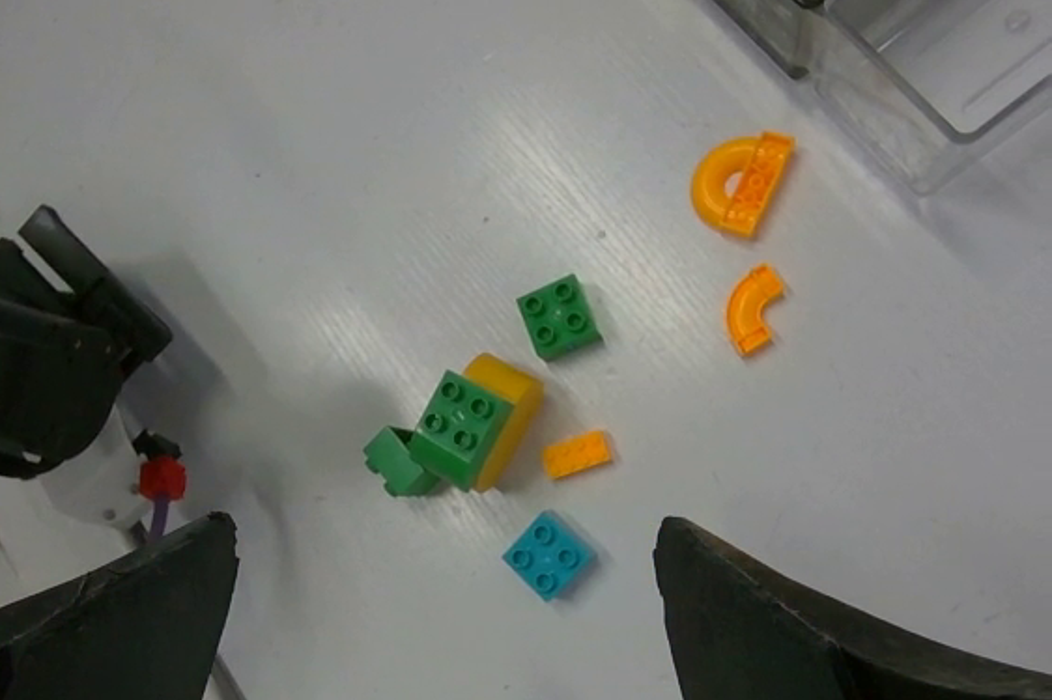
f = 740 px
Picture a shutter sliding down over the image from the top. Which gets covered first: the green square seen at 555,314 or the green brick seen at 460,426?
the green square
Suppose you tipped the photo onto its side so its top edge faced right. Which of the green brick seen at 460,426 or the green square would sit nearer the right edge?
the green square
